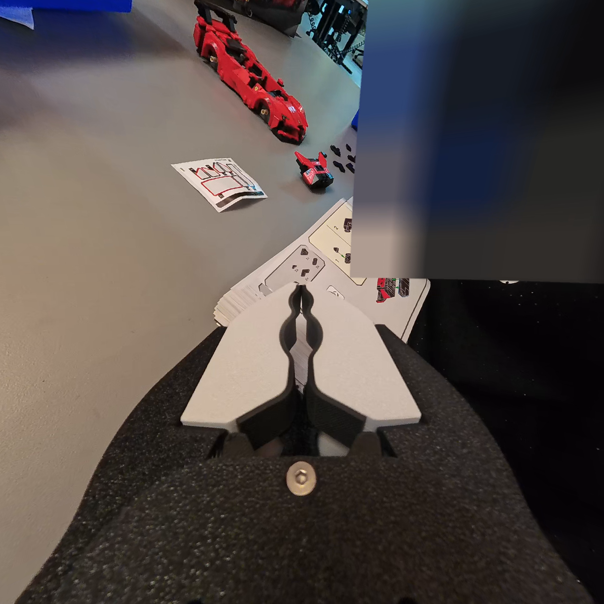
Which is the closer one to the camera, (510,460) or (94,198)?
(94,198)

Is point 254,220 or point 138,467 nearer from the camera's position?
point 138,467

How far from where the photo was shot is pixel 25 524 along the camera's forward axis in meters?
0.08

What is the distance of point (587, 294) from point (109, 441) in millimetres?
294

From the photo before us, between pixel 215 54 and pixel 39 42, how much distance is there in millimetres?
188

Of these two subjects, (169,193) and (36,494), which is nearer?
(36,494)

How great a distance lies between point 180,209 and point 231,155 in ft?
0.34

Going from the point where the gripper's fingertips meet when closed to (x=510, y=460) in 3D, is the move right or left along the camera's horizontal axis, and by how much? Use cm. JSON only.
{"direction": "right", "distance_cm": 15.1}

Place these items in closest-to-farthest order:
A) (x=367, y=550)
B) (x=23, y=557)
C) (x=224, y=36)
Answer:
(x=367, y=550)
(x=23, y=557)
(x=224, y=36)

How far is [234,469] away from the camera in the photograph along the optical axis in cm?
5.1

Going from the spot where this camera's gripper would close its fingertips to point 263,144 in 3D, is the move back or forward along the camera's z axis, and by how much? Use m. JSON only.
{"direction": "forward", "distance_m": 0.148}

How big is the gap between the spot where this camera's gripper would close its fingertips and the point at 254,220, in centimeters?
10.5

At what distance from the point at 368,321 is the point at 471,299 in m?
0.20

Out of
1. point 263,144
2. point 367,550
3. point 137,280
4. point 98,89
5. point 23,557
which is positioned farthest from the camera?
point 263,144

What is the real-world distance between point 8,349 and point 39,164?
0.368 ft

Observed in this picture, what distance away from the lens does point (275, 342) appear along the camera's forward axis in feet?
0.29

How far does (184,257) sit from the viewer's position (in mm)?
165

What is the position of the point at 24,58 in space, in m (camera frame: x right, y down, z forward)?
(-0.193, -0.169, 0.176)

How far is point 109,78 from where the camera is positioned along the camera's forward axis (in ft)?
0.69

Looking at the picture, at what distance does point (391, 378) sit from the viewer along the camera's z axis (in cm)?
7.5

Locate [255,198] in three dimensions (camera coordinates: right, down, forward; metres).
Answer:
(-0.042, -0.094, 0.229)

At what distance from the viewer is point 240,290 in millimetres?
170

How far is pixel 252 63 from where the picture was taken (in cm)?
33.7

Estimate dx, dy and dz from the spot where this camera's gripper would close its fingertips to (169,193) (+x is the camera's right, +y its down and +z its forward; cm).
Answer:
(-9.6, -7.0, 4.0)

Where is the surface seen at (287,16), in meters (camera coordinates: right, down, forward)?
(-0.033, -0.655, 0.581)

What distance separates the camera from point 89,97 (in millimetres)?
190

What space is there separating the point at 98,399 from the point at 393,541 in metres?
0.12
